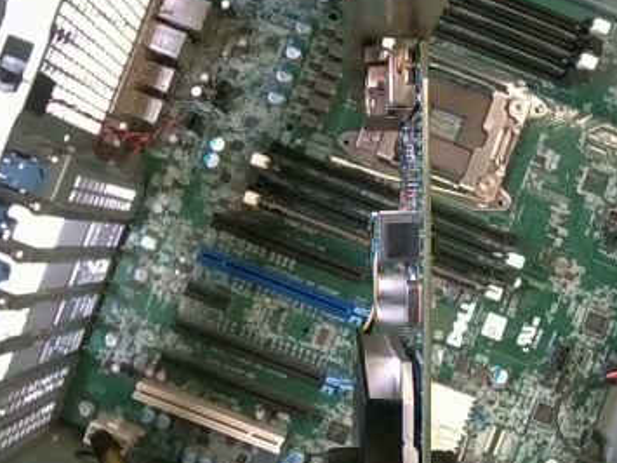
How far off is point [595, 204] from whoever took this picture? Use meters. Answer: Estimated at 0.378 meters.
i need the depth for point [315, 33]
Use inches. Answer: Approximately 15.2 inches.
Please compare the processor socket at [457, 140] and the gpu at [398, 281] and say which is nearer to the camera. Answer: The gpu is closer to the camera.
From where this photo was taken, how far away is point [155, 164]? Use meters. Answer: About 0.388 meters from the camera.
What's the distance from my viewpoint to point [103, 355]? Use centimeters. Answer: It's roughly 38.6 centimeters from the lens.
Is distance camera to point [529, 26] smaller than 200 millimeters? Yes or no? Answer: no
